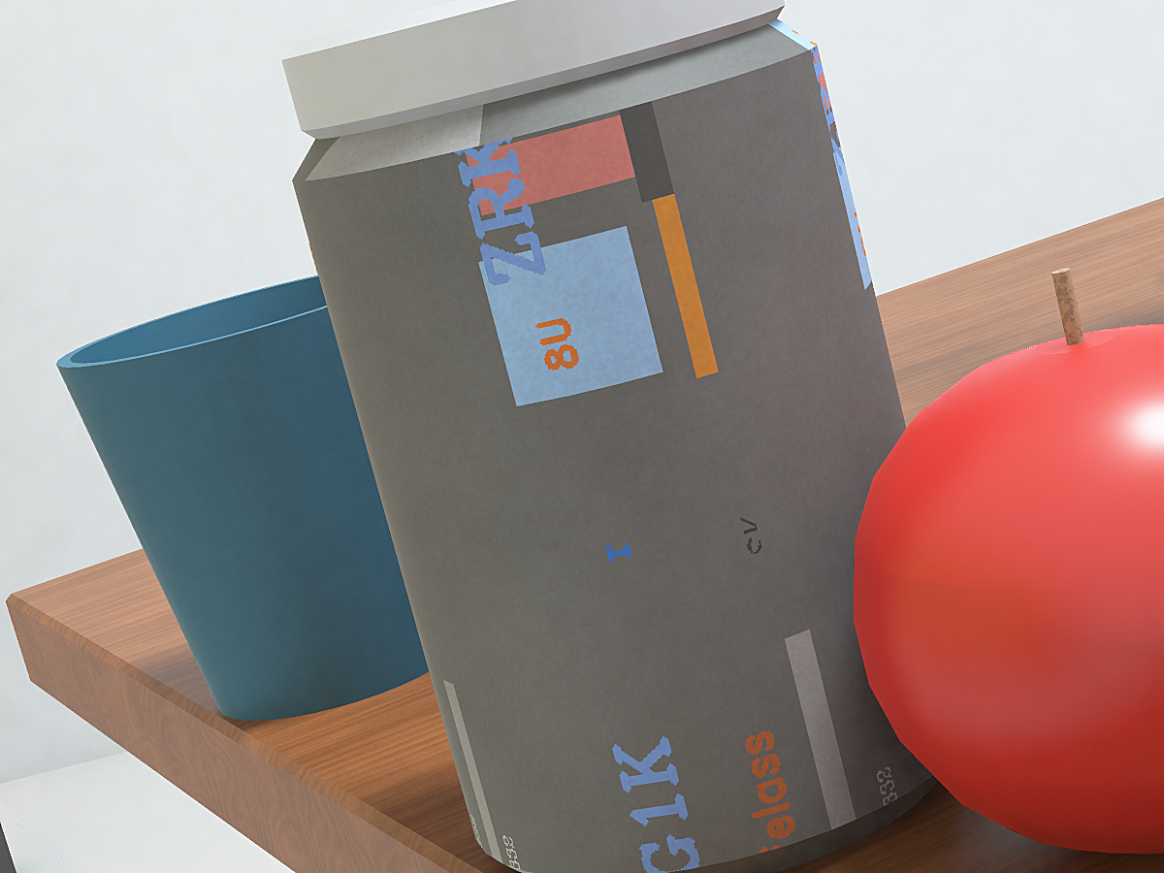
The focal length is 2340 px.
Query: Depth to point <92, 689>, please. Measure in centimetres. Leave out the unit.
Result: 62.7
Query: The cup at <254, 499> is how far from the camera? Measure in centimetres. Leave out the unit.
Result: 48.2
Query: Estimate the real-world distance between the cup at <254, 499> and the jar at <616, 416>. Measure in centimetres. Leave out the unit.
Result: 16.7
